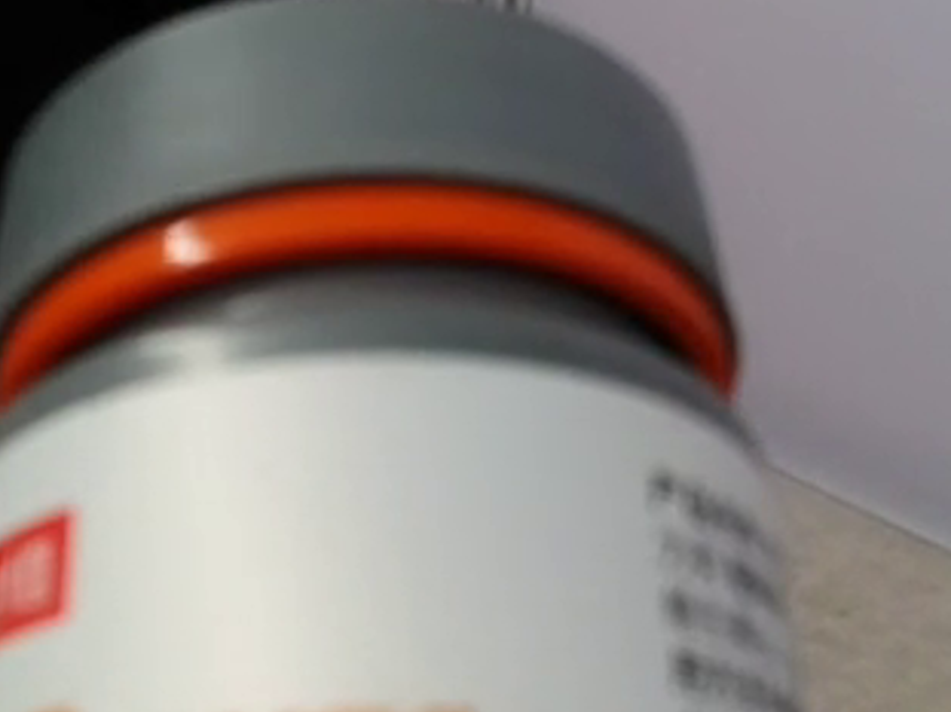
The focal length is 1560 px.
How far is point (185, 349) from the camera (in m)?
0.078
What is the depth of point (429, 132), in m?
0.083
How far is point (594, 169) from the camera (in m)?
0.087
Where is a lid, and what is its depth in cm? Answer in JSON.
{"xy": [331, 87], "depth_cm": 8.5}
